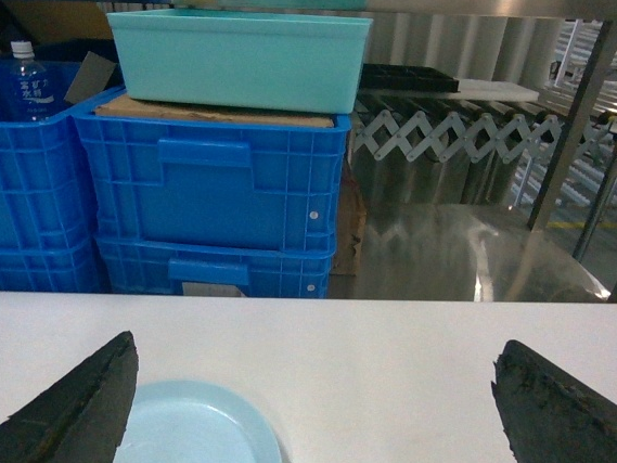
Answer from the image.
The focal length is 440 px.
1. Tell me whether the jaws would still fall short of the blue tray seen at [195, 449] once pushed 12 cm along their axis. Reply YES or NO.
YES
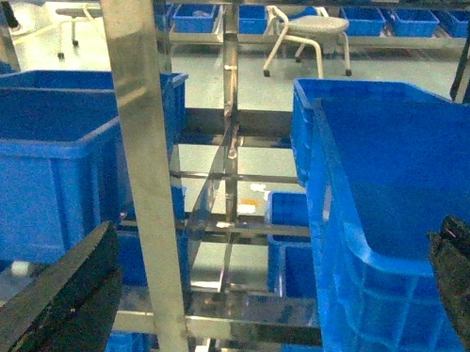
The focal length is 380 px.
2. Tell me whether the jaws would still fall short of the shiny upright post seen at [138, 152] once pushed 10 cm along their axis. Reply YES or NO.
YES
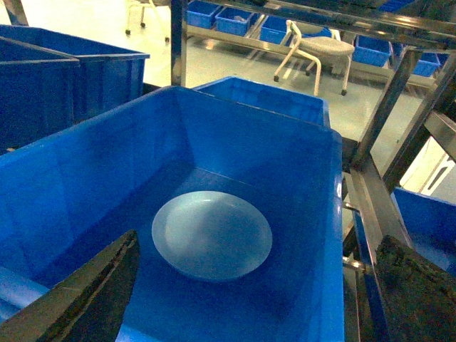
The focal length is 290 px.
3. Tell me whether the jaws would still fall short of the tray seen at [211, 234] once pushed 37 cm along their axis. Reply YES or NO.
NO
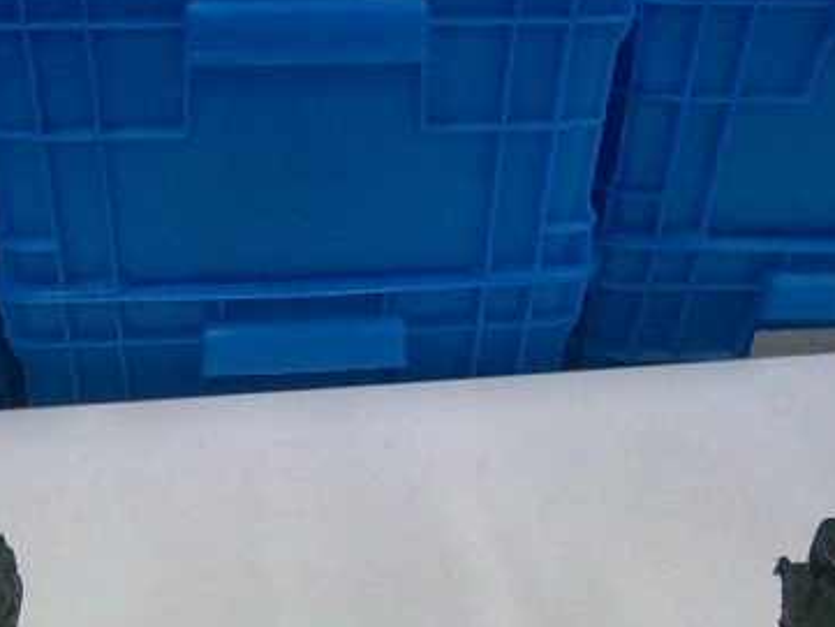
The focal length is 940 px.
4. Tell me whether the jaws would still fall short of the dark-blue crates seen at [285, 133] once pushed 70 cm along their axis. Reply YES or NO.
NO
